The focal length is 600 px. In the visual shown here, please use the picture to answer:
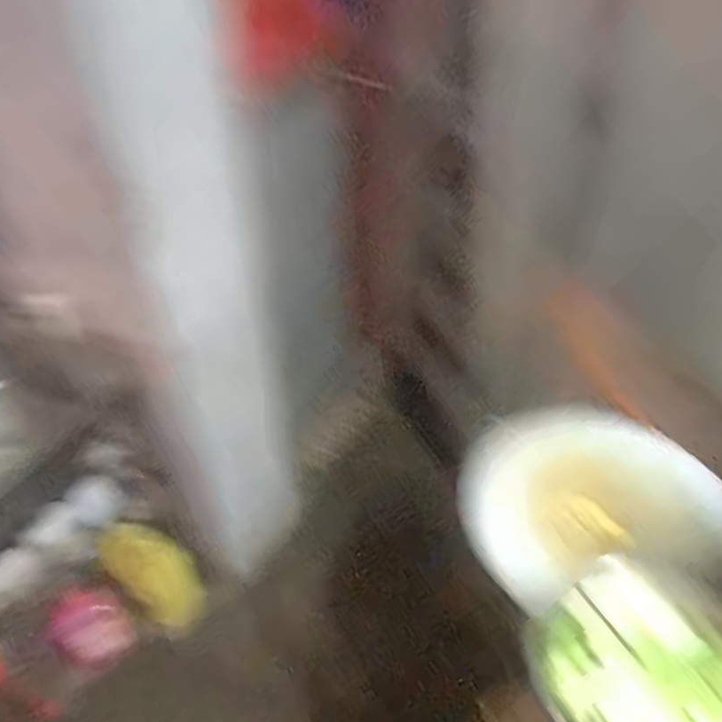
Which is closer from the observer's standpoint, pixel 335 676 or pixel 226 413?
pixel 335 676

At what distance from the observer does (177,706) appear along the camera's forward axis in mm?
1281

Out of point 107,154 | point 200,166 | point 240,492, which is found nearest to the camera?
point 107,154

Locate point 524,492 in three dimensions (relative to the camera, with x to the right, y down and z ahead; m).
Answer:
(0.262, 0.215, 0.984)

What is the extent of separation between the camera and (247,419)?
1486mm

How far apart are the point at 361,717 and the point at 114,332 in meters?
0.95

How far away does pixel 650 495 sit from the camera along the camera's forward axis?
92.0 centimetres

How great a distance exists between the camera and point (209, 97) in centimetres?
110.9

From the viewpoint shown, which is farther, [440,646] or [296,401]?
[296,401]

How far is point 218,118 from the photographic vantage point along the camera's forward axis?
1187 millimetres

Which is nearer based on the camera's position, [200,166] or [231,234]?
[200,166]

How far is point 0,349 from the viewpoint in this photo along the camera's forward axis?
1.16m

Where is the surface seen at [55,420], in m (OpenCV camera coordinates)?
(-0.653, 0.128, 1.217)

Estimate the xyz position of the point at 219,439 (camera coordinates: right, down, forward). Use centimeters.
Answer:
(-36.0, 20.0, 147.9)

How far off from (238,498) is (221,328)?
44.6 cm

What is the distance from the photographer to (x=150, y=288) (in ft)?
4.17

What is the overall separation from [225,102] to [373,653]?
114.6 centimetres

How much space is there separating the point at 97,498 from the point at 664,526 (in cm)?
111.2

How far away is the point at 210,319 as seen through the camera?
1369 millimetres

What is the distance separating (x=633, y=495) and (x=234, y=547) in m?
0.93

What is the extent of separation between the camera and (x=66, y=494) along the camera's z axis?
1247 mm

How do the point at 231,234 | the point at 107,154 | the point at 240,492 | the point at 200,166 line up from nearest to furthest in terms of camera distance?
the point at 107,154 → the point at 200,166 → the point at 231,234 → the point at 240,492

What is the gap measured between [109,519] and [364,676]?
66.6 centimetres
